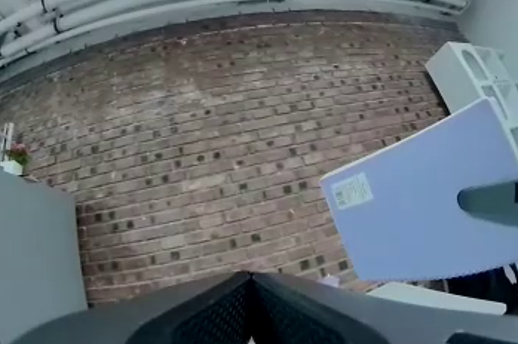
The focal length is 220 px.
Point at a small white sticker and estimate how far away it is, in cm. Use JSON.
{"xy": [352, 192], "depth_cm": 30.8}
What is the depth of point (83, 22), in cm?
101.2
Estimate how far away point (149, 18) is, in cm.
123.8
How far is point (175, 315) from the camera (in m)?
0.064
